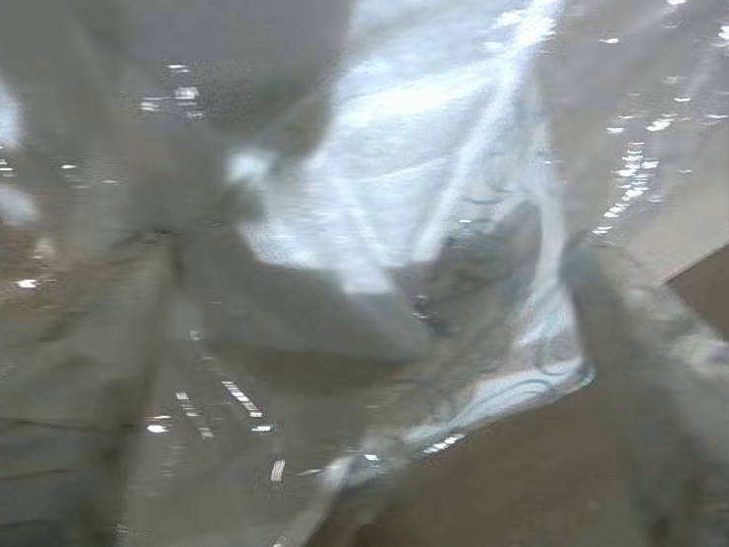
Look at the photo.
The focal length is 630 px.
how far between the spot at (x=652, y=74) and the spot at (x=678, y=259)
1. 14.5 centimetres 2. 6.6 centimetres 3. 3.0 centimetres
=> 2
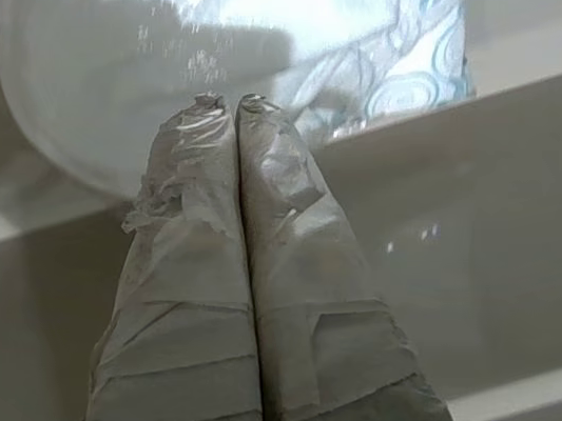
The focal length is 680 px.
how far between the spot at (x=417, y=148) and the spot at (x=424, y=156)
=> 0.6 centimetres.
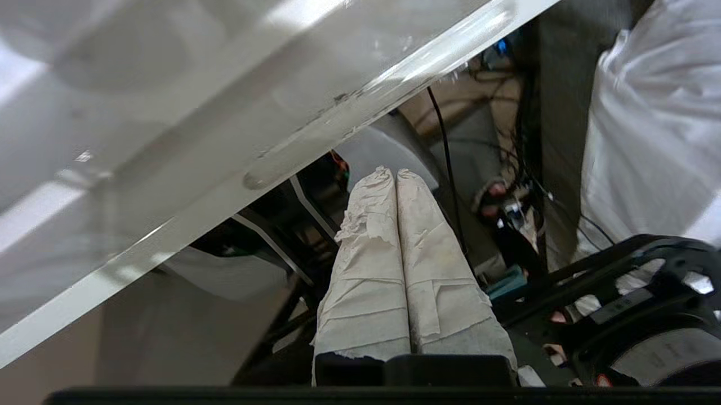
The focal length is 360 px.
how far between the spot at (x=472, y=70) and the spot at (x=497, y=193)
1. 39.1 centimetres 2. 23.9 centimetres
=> 1
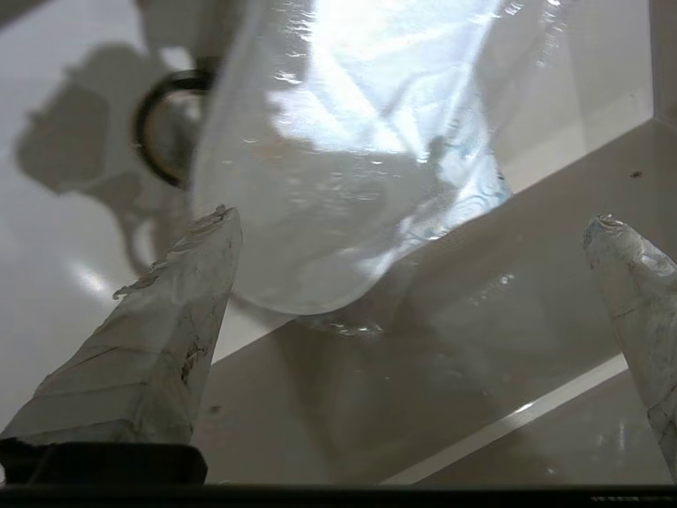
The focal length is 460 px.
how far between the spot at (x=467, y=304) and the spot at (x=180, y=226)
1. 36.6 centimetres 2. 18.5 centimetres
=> 2
